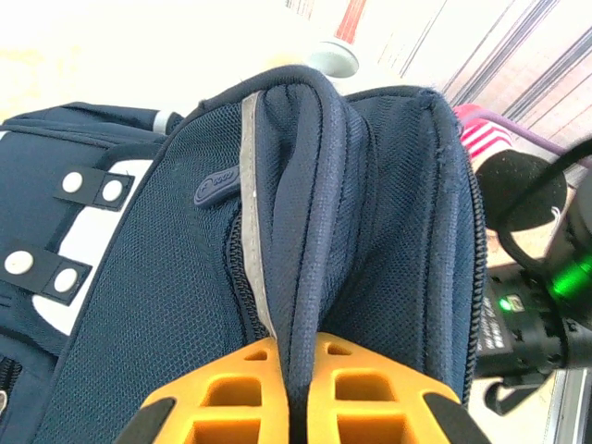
For the surface at (428, 190) versus the student bag at (167, 305), the deeper object is the student bag at (167, 305).
The photo places the surface at (395, 275) at a depth of 0.089 m.
The 3D distance between the student bag at (167, 305) and the surface at (525, 268) comes to 0.177 m.
The camera's distance to the surface at (457, 130) comes out to 0.089 m.
The surface at (554, 398) has a depth from the camera of 0.359 m.
Of the surface at (18, 81) and the surface at (253, 390), the one in front from the camera's view is the surface at (253, 390).
The distance from the camera to the surface at (525, 268) is 0.187 m.
